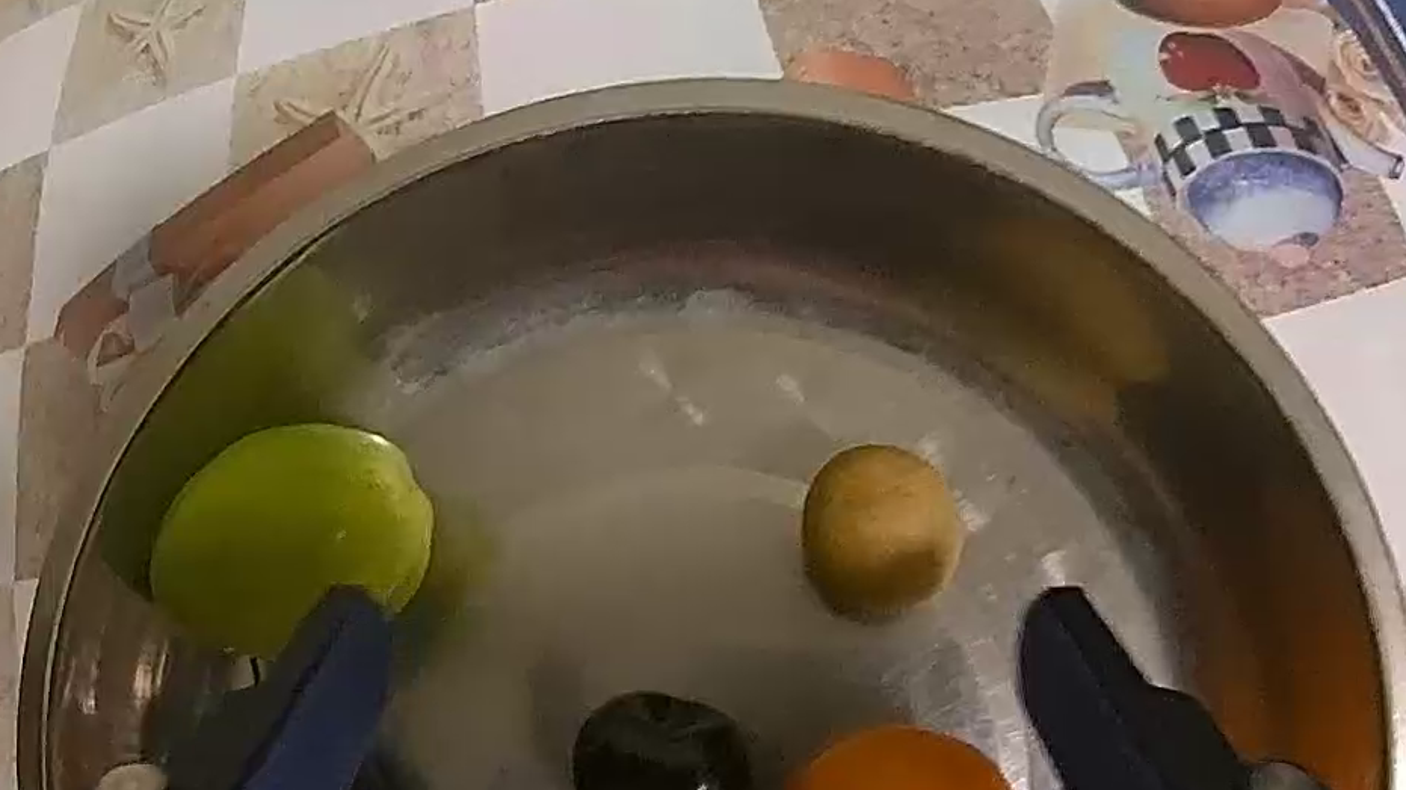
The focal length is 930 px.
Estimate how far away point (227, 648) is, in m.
0.141
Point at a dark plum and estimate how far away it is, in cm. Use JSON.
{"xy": [662, 772], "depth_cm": 12.4}
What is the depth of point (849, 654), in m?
0.148
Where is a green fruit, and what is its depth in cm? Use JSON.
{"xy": [292, 538], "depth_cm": 13.4}
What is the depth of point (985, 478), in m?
0.154
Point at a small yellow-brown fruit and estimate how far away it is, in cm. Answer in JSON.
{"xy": [881, 530], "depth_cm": 13.5}
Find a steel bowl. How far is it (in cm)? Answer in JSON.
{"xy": [1106, 320], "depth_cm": 14.4}
